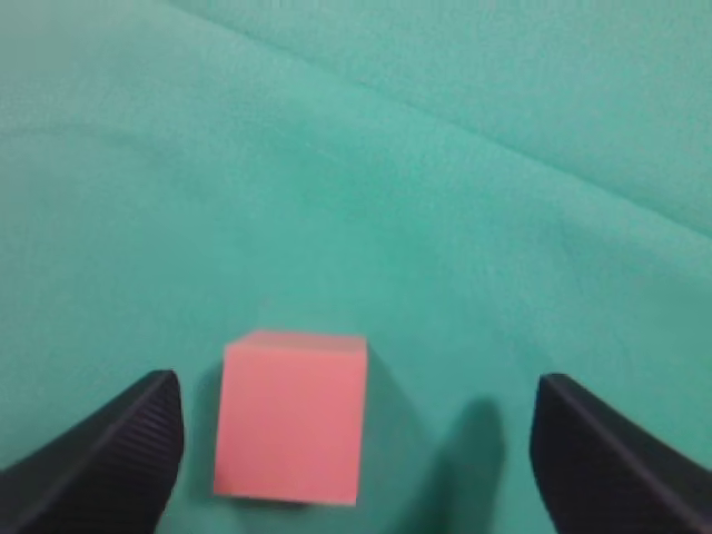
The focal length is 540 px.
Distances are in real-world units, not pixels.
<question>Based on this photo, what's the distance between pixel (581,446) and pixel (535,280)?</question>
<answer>Best guess: 62 millimetres.</answer>
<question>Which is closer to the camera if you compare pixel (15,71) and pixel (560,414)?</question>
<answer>The closer one is pixel (560,414).</answer>
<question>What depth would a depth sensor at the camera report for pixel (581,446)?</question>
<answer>Estimated at 96 millimetres.</answer>
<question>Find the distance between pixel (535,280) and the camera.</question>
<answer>I'd estimate 151 millimetres.</answer>
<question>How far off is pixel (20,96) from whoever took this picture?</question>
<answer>The depth is 157 millimetres.</answer>
